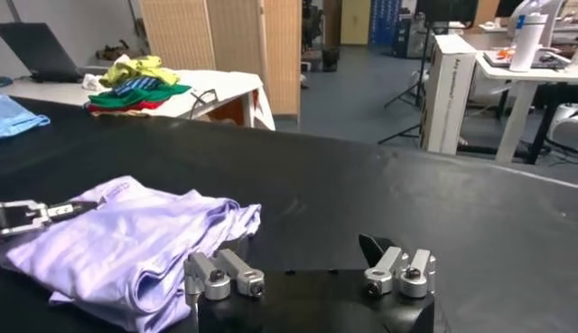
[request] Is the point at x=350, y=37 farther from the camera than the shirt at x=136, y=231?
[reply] Yes
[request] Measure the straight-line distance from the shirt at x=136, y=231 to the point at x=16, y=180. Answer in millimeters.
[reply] Around 431mm
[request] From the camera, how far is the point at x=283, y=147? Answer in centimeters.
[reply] Around 65cm
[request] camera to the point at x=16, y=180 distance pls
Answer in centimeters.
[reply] Around 59cm
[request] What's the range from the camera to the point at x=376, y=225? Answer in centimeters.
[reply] Around 42cm
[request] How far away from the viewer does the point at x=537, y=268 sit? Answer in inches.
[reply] Around 13in
